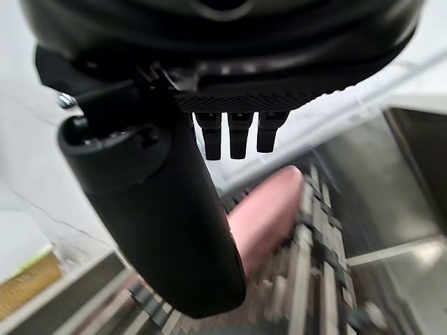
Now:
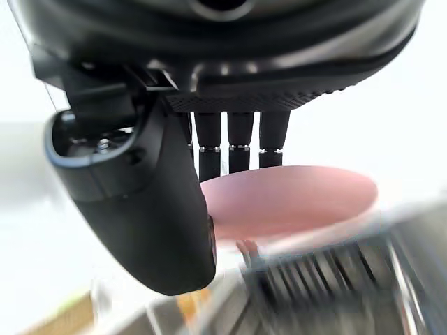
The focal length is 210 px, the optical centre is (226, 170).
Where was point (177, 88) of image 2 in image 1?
on the gripper
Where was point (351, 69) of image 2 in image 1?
on the gripper
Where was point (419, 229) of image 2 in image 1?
[331, 154]
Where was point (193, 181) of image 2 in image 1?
on the gripper
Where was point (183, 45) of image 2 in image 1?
on the gripper
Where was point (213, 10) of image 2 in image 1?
on the gripper
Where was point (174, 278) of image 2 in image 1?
on the gripper
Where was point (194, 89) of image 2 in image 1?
on the gripper
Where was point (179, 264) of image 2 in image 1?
on the gripper
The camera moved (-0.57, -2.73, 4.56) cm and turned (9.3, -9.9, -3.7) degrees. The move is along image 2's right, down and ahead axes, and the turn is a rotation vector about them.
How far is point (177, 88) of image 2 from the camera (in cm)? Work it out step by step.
Match in image 1: it moves with the camera, so can't triangulate
Depth ≈ 5.5 cm
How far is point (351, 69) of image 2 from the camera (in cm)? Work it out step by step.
Match in image 1: it moves with the camera, so can't triangulate
Depth ≈ 5.2 cm
